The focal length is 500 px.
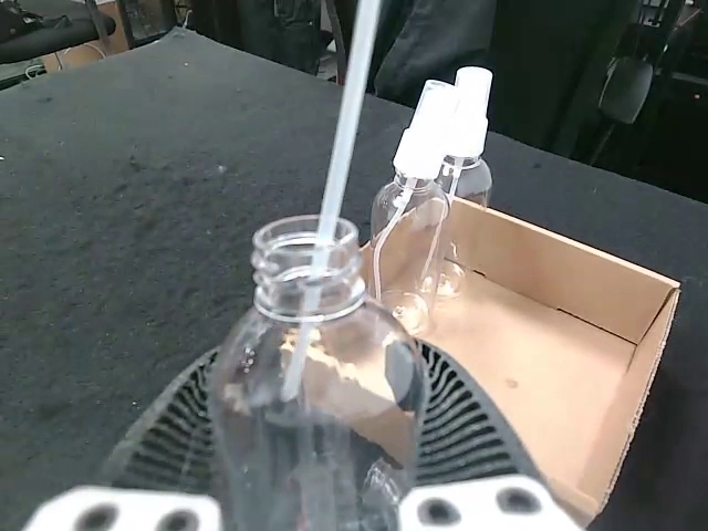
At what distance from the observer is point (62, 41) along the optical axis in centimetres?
145.1

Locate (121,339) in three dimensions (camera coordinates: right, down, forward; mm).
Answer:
(-130, 45, 291)

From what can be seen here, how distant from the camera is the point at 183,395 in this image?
101 millimetres

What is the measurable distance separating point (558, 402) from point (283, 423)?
0.22 m

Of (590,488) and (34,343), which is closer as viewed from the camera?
(590,488)

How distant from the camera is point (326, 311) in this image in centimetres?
9.7

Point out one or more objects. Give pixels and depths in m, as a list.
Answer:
- open bottle (312, 331): 0.097 m

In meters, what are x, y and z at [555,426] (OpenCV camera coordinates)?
(0.107, 0.085, 0.259)

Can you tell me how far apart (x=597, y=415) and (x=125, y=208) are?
0.34 m

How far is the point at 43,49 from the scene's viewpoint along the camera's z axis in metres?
1.43

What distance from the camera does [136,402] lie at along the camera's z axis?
263mm

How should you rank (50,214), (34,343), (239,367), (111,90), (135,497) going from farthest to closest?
1. (111,90)
2. (50,214)
3. (34,343)
4. (239,367)
5. (135,497)

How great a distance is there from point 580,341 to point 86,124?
44.5 centimetres

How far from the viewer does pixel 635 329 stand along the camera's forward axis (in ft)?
0.95

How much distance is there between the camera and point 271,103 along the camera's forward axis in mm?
483

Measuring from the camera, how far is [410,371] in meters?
0.10

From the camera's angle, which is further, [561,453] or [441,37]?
[441,37]
